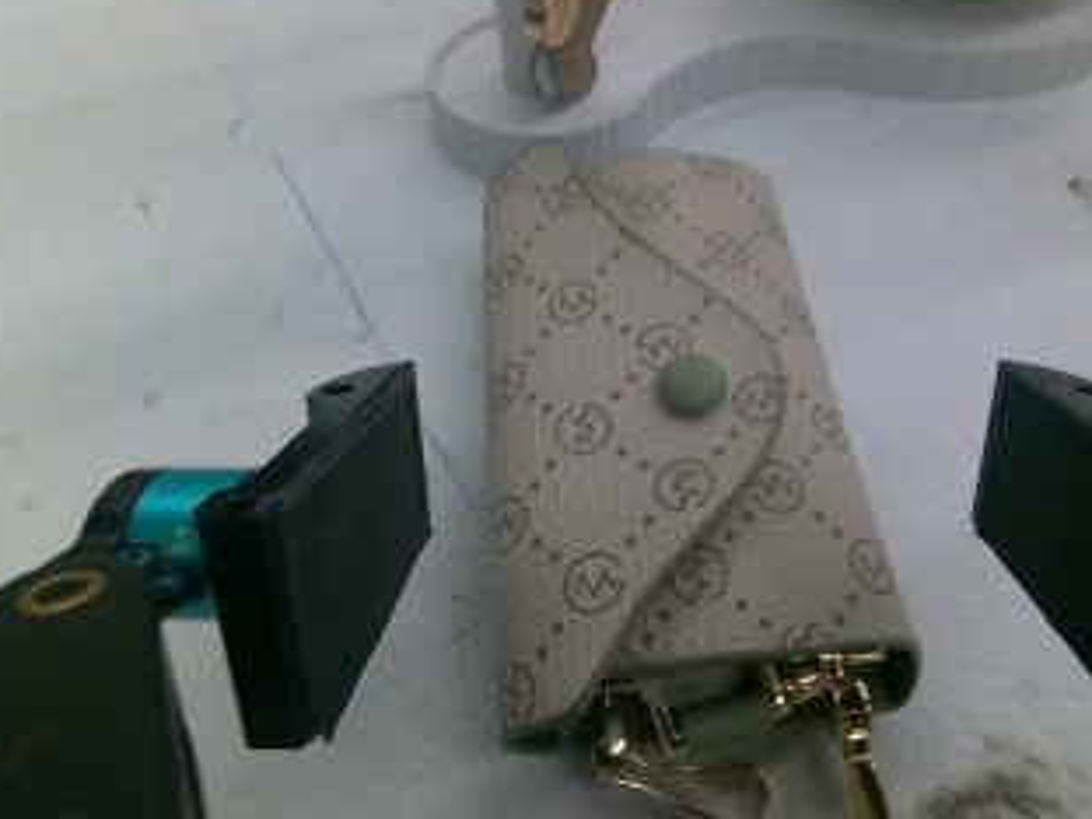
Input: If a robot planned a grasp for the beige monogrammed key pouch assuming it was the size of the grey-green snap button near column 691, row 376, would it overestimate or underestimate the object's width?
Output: Underestimate.
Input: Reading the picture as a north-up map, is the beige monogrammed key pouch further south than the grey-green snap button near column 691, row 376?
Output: Yes.
